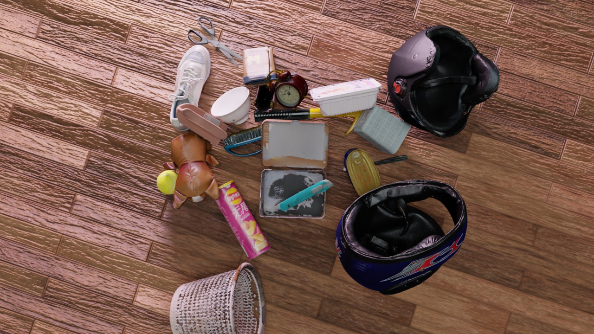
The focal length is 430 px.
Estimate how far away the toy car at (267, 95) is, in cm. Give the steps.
Edges: (269, 74), (263, 111)
True size across the line of sight: about 10.3 cm
Size in pixels = sqrt((269 - 263)^2 + (111 - 74)^2) = 37 px
Depth = focal length * true size / size in pixels = 430 * 10.3 / 37 = 119.7 cm
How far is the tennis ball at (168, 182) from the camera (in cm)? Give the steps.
Edges: (166, 170), (166, 194)
True size across the line of sight: about 6.7 cm
Size in pixels = 194 - 170 = 24 px
Depth = focal length * true size / size in pixels = 430 * 6.7 / 24 = 120.0 cm
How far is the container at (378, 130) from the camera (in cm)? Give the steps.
Edges: (359, 116), (402, 142)
True size across the line of sight: about 13.1 cm
Size in pixels = sqrt((402 - 359)^2 + (142 - 116)^2) = 50 px
Depth = focal length * true size / size in pixels = 430 * 13.1 / 50 = 112.7 cm
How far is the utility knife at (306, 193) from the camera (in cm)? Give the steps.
Edges: (279, 207), (331, 182)
True size across the line of sight: about 14.8 cm
Size in pixels = sqrt((331 - 279)^2 + (207 - 182)^2) = 58 px
Depth = focal length * true size / size in pixels = 430 * 14.8 / 58 = 109.7 cm
